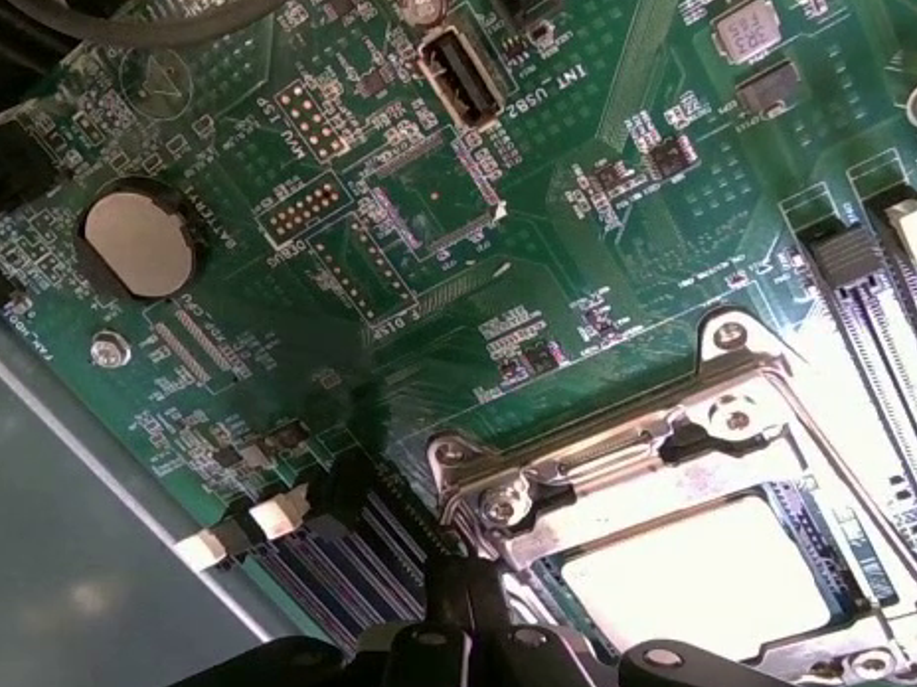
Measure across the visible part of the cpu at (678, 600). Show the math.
Physical size ≈ 4.2 cm
Opposite edges: (599, 628), (802, 557)
Apparent size = √((802 − 599)² + (628 − 557)²) = 215 px
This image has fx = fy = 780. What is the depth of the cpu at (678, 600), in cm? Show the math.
Depth = focal length × physical size / apparent size = 780 × 4.2 / 215 = 15.2 cm
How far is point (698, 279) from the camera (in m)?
0.127
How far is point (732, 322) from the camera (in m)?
0.131
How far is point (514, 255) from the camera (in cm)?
13.1
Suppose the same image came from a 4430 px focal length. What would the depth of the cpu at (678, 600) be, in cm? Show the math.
Depth = focal length × physical size / apparent size = 4430 × 4.2 / 215 = 86.5 cm
